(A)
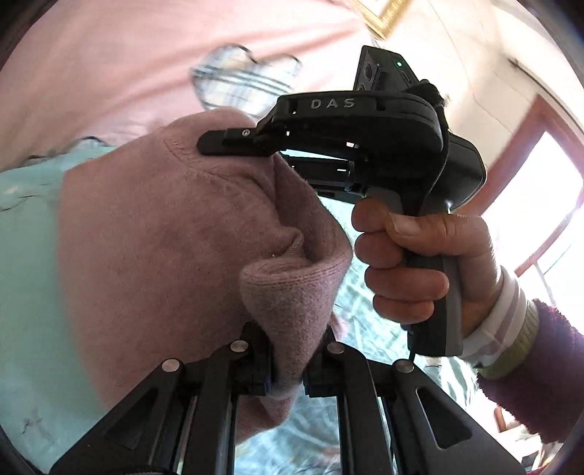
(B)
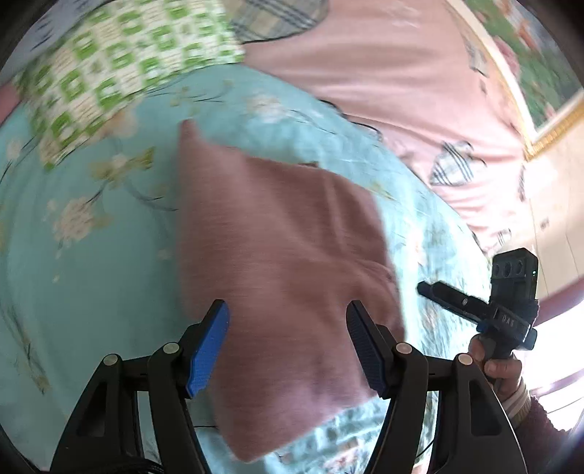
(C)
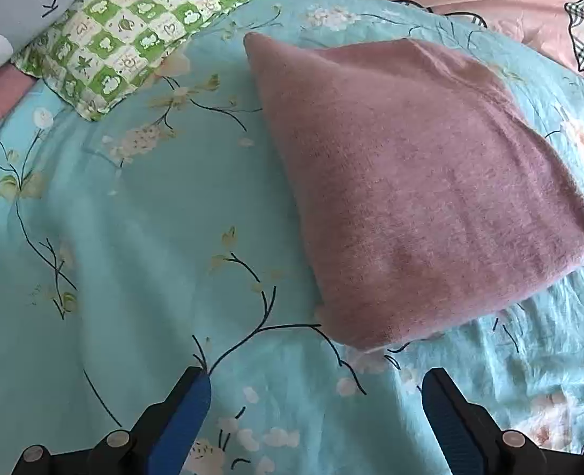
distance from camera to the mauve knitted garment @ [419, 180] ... 19 centimetres
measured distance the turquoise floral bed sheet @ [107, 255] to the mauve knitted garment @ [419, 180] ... 22 centimetres
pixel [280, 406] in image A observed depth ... 9 centimetres
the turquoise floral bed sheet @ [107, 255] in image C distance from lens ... 22 centimetres
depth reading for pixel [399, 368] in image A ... 6 centimetres
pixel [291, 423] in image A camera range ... 19 centimetres
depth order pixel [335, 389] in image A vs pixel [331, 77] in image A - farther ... Pixel [331, 77] in image A
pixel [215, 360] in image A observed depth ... 7 centimetres
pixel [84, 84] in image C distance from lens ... 33 centimetres
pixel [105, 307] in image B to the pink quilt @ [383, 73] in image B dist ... 55 centimetres
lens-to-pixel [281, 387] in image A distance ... 7 centimetres
